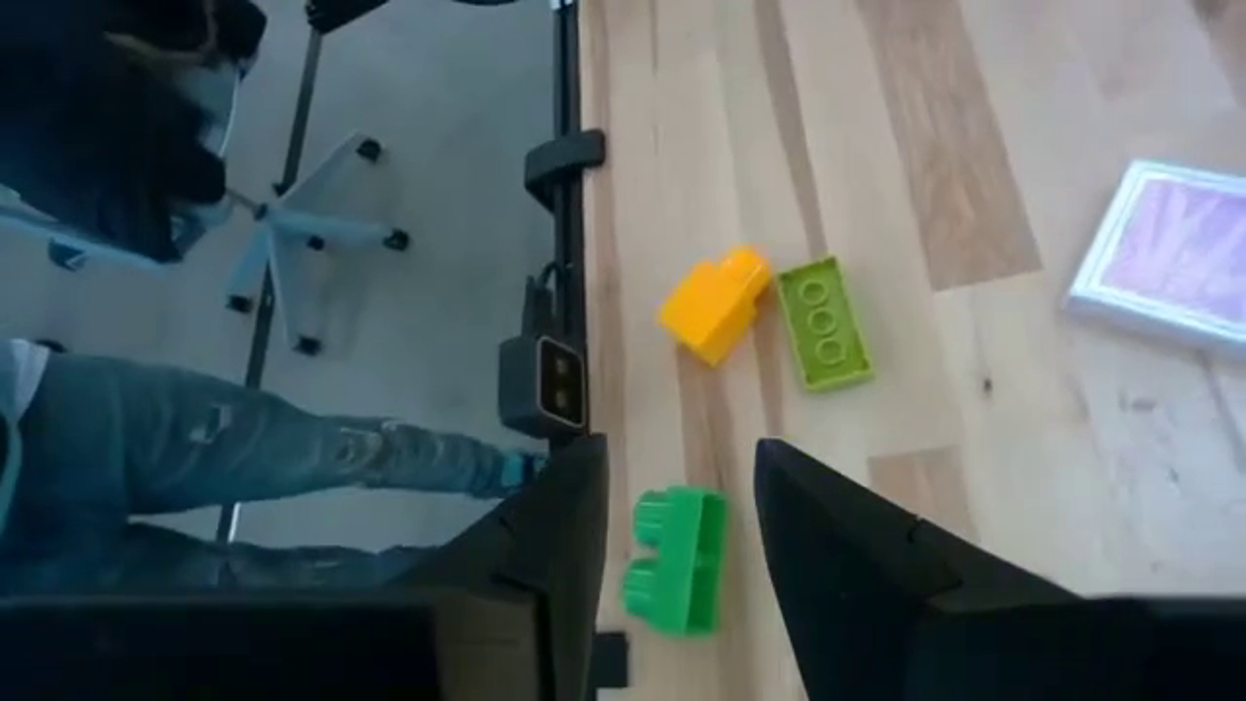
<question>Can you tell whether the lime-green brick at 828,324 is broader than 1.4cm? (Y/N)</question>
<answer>Y</answer>
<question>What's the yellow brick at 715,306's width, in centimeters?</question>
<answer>The real-world width of the yellow brick at 715,306 is close to 4.1cm.</answer>
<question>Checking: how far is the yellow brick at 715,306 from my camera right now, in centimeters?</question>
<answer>The range from the camera to the yellow brick at 715,306 is 31.5cm.</answer>
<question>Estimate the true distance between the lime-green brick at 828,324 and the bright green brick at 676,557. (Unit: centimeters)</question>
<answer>From the lime-green brick at 828,324 to the bright green brick at 676,557 it is 13.3cm.</answer>
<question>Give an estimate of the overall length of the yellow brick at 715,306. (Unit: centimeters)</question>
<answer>In real life, the yellow brick at 715,306 is about 6.2cm long.</answer>
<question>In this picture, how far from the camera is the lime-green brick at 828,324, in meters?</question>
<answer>The distance from the camera to the lime-green brick at 828,324 is 0.308m.</answer>
